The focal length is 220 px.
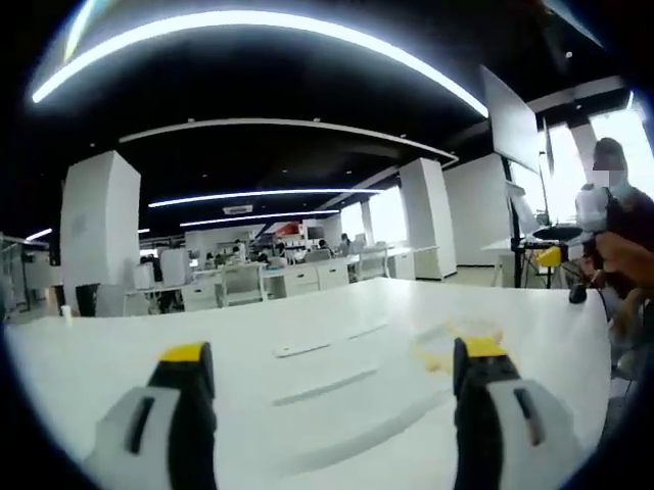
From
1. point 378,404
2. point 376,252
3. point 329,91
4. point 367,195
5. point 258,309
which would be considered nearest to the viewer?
point 378,404

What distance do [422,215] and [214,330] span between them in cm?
455.0

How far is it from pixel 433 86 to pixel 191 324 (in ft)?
11.173

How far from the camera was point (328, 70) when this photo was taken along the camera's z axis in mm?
1809

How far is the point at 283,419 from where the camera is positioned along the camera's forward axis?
220 mm

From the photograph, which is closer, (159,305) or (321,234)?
(159,305)

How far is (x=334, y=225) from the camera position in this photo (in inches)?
225.41

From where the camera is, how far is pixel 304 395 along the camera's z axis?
0.280m

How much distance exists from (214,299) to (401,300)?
6.696 feet

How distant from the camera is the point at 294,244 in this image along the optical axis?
5151 mm

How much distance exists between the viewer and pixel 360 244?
4.974 meters

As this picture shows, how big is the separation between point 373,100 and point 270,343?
3.041 m

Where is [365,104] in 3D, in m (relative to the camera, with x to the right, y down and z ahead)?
(0.480, -1.941, 2.504)

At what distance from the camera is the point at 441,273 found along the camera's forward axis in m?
4.026

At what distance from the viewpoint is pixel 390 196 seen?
5664 mm

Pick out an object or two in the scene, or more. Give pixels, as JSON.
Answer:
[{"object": "person", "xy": [617, 204]}]

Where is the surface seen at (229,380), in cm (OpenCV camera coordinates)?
(-19.4, 26.0, 31.8)

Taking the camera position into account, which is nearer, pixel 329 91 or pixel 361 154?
pixel 329 91
